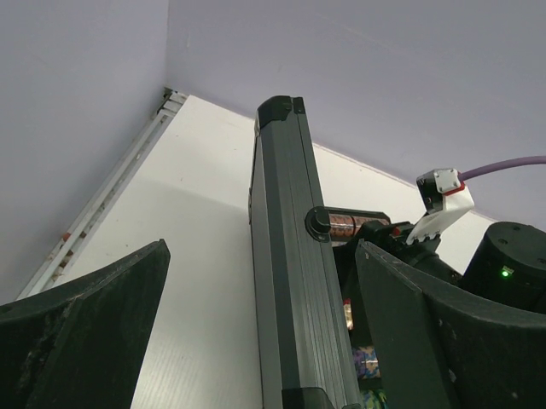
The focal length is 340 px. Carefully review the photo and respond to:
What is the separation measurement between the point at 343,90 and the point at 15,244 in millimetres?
555

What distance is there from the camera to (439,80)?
0.57 metres

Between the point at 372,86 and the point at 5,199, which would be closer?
the point at 5,199

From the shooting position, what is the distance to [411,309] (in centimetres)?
9.0

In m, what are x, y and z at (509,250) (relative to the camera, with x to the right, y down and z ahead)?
(0.179, 0.032, 0.252)

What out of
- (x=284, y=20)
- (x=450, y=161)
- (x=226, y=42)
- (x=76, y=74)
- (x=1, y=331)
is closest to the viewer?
(x=1, y=331)

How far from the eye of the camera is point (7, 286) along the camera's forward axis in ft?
1.31

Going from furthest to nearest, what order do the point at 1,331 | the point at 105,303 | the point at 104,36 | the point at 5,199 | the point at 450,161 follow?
1. the point at 450,161
2. the point at 104,36
3. the point at 5,199
4. the point at 105,303
5. the point at 1,331

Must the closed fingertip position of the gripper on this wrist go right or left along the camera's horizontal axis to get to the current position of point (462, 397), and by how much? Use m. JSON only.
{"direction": "right", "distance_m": 0.046}

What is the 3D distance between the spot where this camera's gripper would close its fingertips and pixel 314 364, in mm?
105

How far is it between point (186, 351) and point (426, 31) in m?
0.58

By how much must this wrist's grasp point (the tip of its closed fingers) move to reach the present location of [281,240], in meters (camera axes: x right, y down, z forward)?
(0.011, 0.006, 0.113)

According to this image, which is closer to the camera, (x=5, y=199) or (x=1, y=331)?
(x=1, y=331)

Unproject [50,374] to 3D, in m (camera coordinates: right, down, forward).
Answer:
(-0.050, 0.037, 0.073)

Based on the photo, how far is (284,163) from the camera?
1.006 ft

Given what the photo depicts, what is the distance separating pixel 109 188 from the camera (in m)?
0.54

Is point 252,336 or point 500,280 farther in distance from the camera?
point 252,336

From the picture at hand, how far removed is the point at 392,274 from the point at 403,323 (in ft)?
0.05

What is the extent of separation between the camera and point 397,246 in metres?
0.33

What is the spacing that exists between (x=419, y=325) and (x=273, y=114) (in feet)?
0.95

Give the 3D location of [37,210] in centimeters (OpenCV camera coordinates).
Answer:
(-29.6, 0.3, 41.2)

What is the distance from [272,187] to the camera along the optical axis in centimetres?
29.3

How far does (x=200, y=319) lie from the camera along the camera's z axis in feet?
1.47

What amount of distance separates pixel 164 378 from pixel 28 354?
38.1 cm

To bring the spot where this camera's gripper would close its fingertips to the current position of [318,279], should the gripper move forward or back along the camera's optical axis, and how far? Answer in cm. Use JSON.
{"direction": "forward", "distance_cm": 9.5}

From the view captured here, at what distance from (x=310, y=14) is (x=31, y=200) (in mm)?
482

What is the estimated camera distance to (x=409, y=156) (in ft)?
2.27
